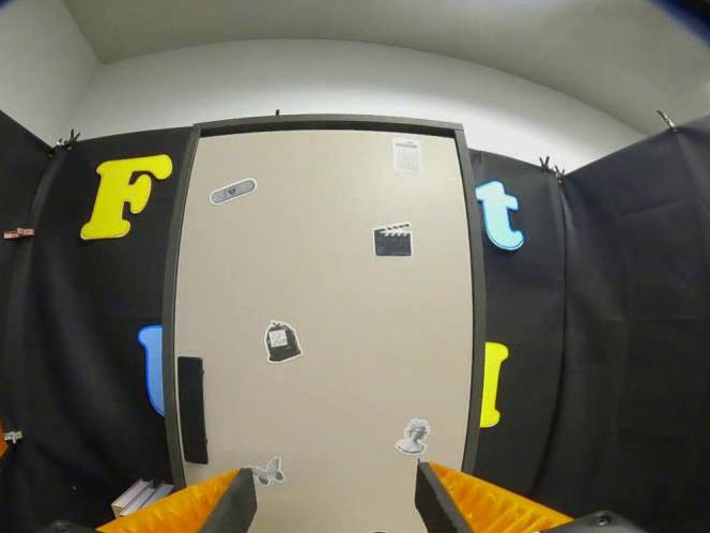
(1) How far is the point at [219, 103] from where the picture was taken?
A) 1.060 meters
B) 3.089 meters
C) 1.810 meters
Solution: A
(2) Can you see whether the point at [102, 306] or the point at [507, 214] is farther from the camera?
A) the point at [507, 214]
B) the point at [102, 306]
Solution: A
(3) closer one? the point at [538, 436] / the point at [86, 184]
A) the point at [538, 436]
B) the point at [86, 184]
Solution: B
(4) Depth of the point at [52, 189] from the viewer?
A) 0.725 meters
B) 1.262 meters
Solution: A
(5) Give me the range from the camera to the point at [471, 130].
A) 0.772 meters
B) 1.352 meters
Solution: B
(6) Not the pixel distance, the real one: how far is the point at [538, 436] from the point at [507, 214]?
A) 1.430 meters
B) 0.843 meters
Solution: B
